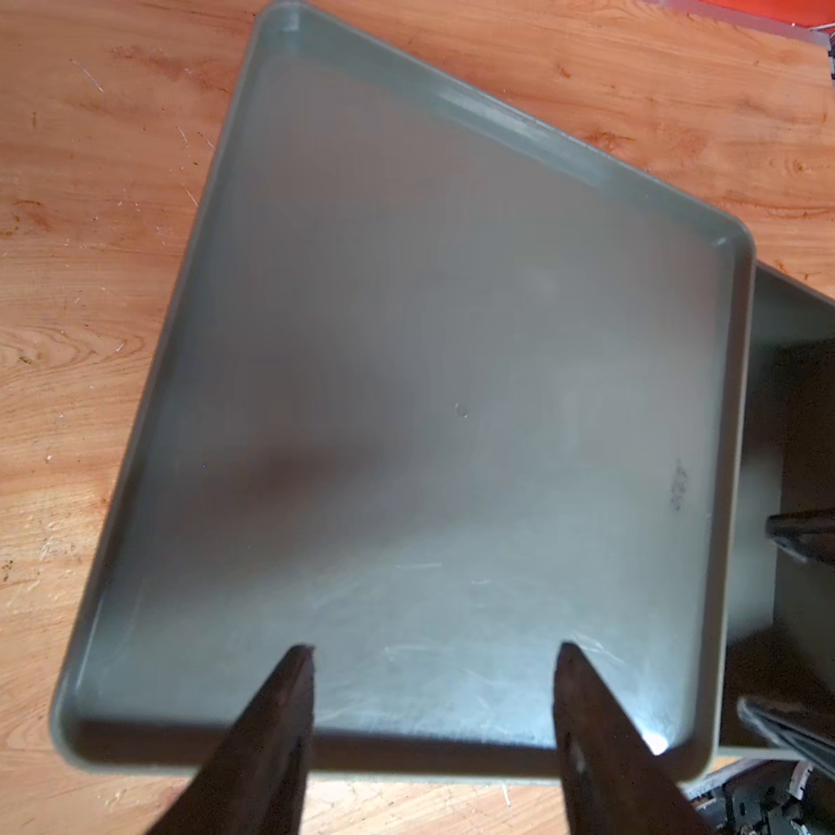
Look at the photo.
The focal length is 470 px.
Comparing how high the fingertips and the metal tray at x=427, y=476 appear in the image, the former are lower.
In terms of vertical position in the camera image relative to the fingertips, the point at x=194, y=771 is further down.
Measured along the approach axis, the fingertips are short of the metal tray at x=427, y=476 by 59 millimetres.
